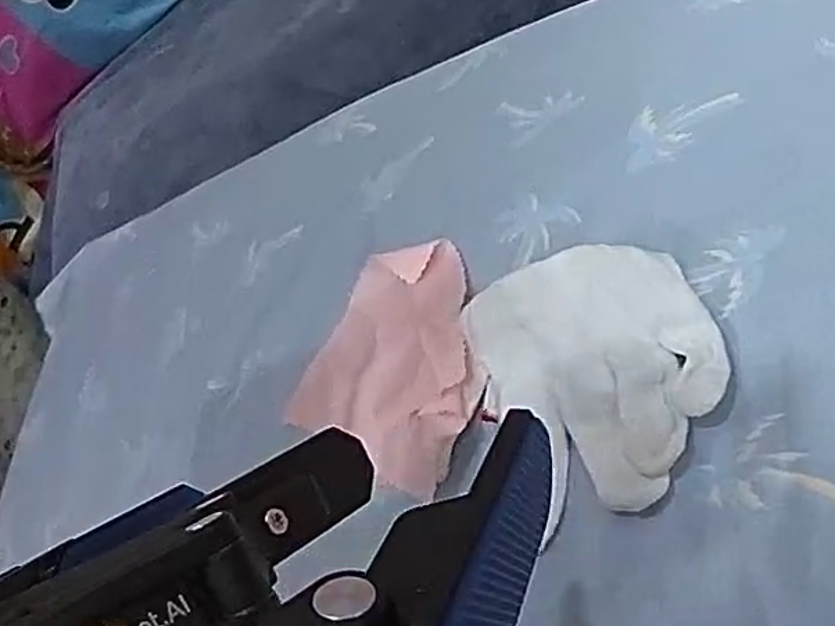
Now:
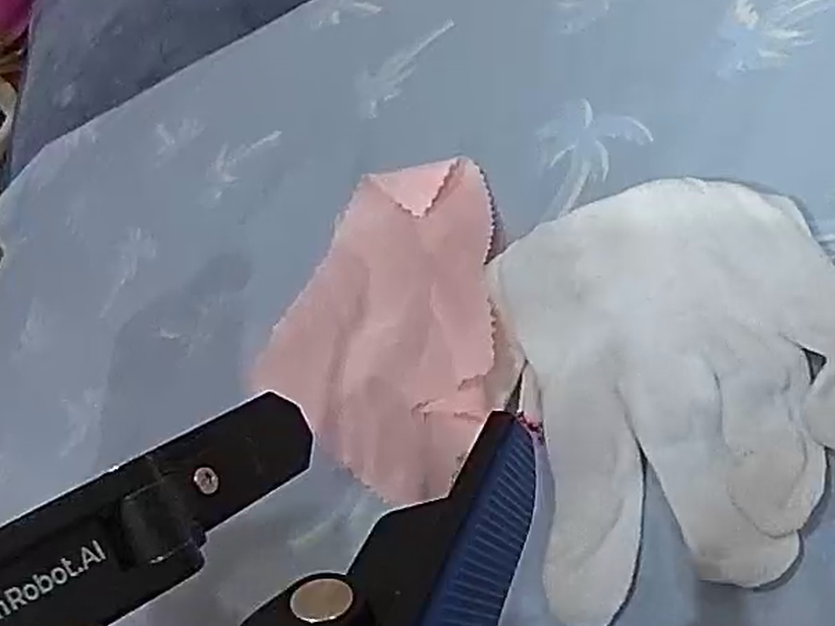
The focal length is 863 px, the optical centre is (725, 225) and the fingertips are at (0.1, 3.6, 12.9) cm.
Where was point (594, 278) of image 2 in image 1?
[532, 313]
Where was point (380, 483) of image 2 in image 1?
[386, 472]
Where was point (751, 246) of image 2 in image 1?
[639, 286]
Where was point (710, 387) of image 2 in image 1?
[610, 382]
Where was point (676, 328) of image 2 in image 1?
[587, 344]
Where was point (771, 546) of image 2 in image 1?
[648, 482]
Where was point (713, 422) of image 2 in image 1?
[612, 405]
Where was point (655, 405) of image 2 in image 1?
[574, 397]
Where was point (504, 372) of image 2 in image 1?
[473, 383]
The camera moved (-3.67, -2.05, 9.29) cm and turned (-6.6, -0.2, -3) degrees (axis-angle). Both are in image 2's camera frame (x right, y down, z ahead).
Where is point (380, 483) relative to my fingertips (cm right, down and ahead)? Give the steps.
In image 1: (386, 472)
Lens distortion: large, but it has little effect on this depth
Corrected for the turn = (386, 472) rotated by (6.6, 0.2, 3) degrees = (388, 350)
Disparity in y = 350 - 483 = -133 px
Pixels from centre = 350 - 225 = 125 px
Depth = (focal length × move down - pixels from centre × move ahead) / disparity = (863 × (-2.05) - 125 × 9.29) / (-133) = (-1769.15 - 1161.25) / (-133) = -2930.4 / (-133) = 22.0 cm
Right of the camera ≈ -9.7 cm
Down from the camera ≈ 7.2 cm
From the fingertips = (right, down, depth) - fingertips = (-9.7, 7.2, 22.0) - (0.1, 3.6, 12.9) = (-9.8, 3.6, 9.1) cm
Would closing now pinch that exact spot? no
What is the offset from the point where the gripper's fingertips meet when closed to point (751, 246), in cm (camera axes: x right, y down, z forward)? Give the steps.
In image 1: (639, 286)
Lens distortion: small
Corrected for the turn = (639, 286) rotated by (6.6, 0.2, 3) degrees = (642, 182)
Disparity in x = 642 - 751 = -109 px
Pixels from centre = 642 - 725 = -83 px
Depth = (focal length × move right - pixels from centre × move ahead) / disparity = (863 × (-3.67) - (-83) × 9.29) / (-109) = (-3167.21 - (-771.07)) / (-109) = -2396.14 / (-109) = 22.0 cm
Right of the camera = (x - centre x) × depth / focal length = (751 - 725) × 22.0 / 863 = 0.7 cm
Down from the camera = (y - centre y) × depth / focal length = (246 - 225) × 22.0 / 863 = 0.5 cm
From the fingertips = (right, down, depth) - fingertips = (0.7, 0.5, 22.0) - (0.1, 3.6, 12.9) = (0.6, -3.1, 9.1) cm
Would closing now pinch that exact spot? no
